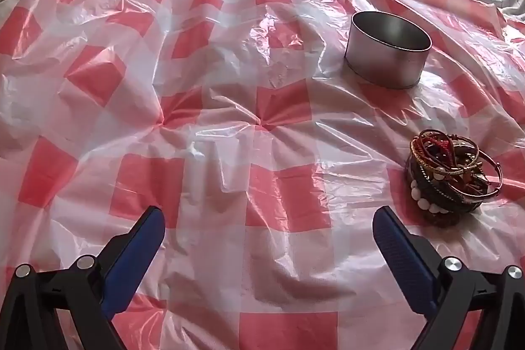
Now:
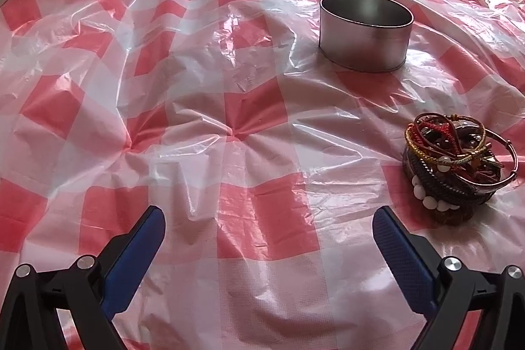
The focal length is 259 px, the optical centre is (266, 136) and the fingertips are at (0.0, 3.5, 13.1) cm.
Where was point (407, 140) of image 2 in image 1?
[411, 150]
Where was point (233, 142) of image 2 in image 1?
[261, 131]
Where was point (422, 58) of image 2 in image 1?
[435, 81]
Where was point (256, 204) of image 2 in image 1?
[280, 185]
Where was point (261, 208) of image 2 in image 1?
[284, 189]
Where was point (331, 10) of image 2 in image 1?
[360, 27]
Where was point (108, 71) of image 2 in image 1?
[148, 50]
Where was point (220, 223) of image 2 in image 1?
[249, 196]
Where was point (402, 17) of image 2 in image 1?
[422, 41]
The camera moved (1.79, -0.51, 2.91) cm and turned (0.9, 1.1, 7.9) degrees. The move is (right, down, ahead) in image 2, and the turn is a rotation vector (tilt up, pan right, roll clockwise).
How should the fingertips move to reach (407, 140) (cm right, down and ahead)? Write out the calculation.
Same point in image 1: (411, 150)
Lens distortion: too large to triangulate
Depth by eye ~ 15.4 cm
Right of the camera ~ 9.3 cm
Down from the camera ~ 0.3 cm
Offset = (right, down, depth) - fingertips = (9.3, 0.3, 15.4) - (0.0, 3.5, 13.1) = (9.3, -3.2, 2.3) cm
Between the fingers? no
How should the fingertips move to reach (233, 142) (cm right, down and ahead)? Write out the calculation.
Same point in image 1: (261, 131)
Lens distortion: small
With the camera's turn undone = (261, 131) rotated by (-0.9, -1.1, -7.9) degrees = (256, 136)
Parallax in x = 256 - 233 = 23 px
Pixels from centre = 256 - 266 = -10 px
Depth = (focal length * move right - pixels from centre * move ahead) / parallax = (259 * 1.79 - (-10) * 2.91) / 23 = (463.61 - (-29.1)) / 23 = 492.71 / 23 = 21.4 cm
Right of the camera = (x - centre x) * depth / focal length = (233 - 266) * 21.4 / 259 = -2.7 cm
Down from the camera = (y - centre y) * depth / focal length = (142 - 136) * 21.4 / 259 = 0.5 cm
Offset = (right, down, depth) - fingertips = (-2.7, 0.5, 21.4) - (0.0, 3.5, 13.1) = (-2.7, -3.0, 8.3) cm
Between the fingers? no
